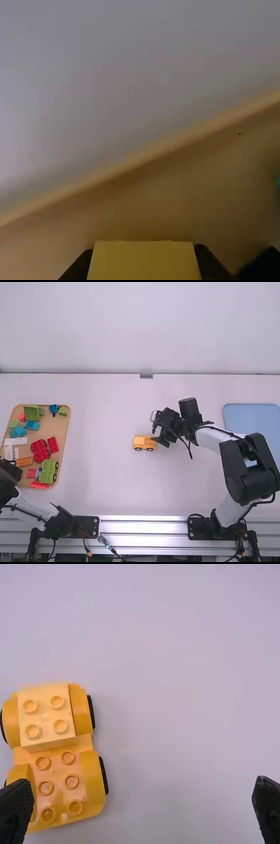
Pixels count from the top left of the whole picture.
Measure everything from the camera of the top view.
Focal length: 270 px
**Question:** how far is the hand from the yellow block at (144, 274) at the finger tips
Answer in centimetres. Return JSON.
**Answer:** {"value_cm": 1.8}

